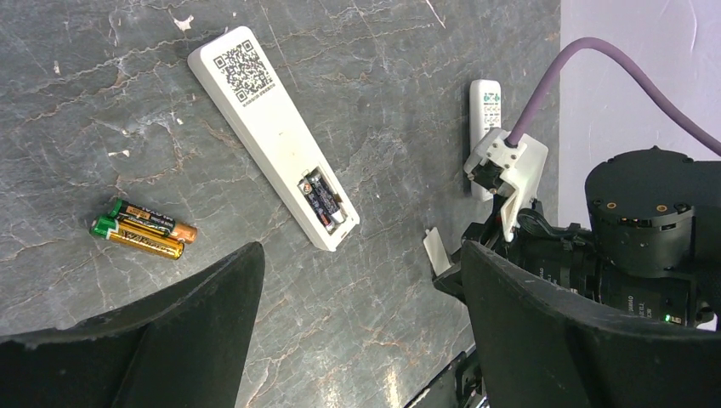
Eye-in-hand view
**Question:** fingertips to the white remote control at pixel 484,104, forward component along the gripper's axis only?
**Answer:** The along-axis distance from the fingertips to the white remote control at pixel 484,104 works out to 249 mm.

**Question:** Left or right of the claw is the white remote control at pixel 484,104?
**Answer:** Relative to the end effector, the white remote control at pixel 484,104 falls on the right.

